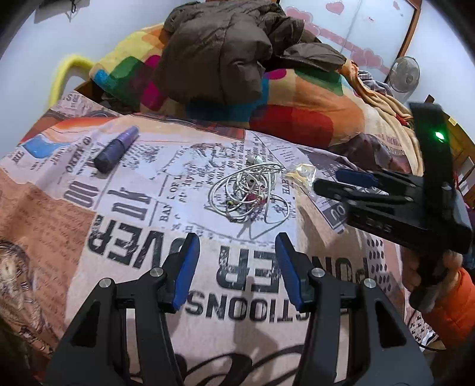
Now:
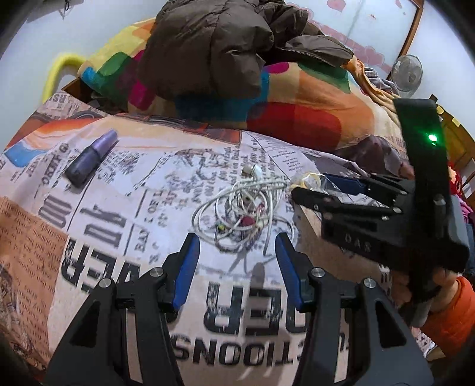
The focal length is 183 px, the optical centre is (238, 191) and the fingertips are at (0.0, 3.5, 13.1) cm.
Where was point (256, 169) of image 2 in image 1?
[258, 159]
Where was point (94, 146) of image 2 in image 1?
[120, 139]
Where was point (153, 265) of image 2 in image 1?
[175, 232]
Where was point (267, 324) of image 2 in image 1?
[268, 282]
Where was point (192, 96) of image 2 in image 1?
[201, 100]
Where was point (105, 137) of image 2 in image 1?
[128, 133]
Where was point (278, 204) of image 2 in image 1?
[276, 187]
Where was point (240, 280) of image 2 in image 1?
[246, 244]
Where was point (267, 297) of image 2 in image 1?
[268, 259]
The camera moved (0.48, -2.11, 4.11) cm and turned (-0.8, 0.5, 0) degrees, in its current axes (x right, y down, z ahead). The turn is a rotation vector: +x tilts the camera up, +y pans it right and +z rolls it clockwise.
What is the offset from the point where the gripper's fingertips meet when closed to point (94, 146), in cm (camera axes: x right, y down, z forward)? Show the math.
In image 1: (120, 139)
Lens distortion: too large to triangulate
Estimated depth ≈ 15.5 cm
Right of the camera ≈ -16.3 cm
Down from the camera ≈ -5.1 cm
From the fingertips = (right, down, depth) - fingertips = (-16.3, -5.1, 15.5) - (0.0, 3.5, 13.1) = (-16.3, -8.6, 2.4) cm
Is that point where the fingertips would close? no
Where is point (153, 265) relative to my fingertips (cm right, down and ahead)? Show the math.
In image 1: (175, 232)
Lens distortion: too large to triangulate
Estimated depth ≈ 12.4 cm
Right of the camera ≈ -6.6 cm
Down from the camera ≈ 5.8 cm
From the fingertips = (right, down, depth) - fingertips = (-6.6, 5.8, 12.4) - (0.0, 3.5, 13.1) = (-6.6, 2.3, -0.7) cm
Is that point where the fingertips would close? no
